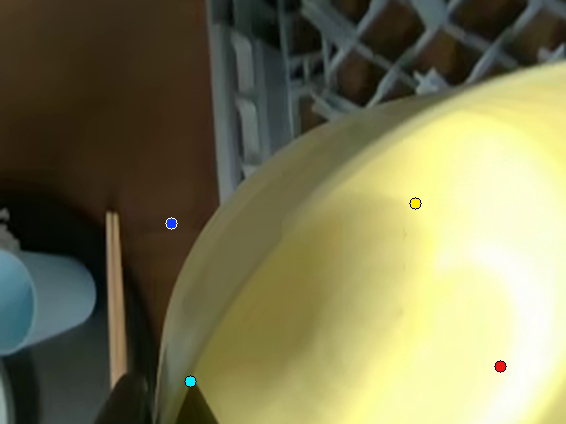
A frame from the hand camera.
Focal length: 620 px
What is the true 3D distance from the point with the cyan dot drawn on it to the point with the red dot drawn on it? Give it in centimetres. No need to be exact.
Approx. 10 centimeters.
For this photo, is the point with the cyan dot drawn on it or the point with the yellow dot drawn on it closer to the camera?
The point with the cyan dot drawn on it.
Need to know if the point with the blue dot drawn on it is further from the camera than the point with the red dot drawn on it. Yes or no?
Yes.
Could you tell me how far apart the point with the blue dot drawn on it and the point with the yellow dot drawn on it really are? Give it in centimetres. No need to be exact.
Approx. 36 centimeters.
